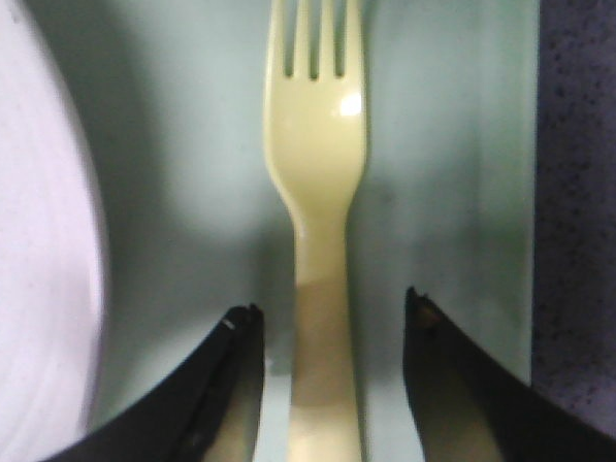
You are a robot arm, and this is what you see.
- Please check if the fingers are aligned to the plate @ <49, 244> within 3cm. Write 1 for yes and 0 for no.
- 0
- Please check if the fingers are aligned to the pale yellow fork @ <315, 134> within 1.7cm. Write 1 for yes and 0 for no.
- 0
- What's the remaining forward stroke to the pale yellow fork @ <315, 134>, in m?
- 0.024m
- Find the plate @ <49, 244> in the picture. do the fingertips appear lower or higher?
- lower
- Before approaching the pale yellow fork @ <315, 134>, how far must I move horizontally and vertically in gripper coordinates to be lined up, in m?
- left 0.005m / up 0.043m
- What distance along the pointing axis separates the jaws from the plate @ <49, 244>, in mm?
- 15mm
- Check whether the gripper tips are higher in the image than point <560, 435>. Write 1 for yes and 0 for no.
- 1
